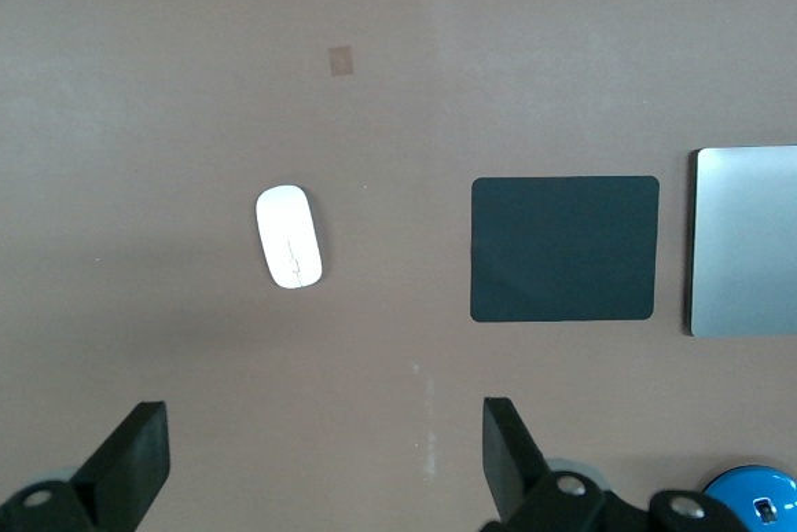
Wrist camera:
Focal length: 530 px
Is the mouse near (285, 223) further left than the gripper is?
yes

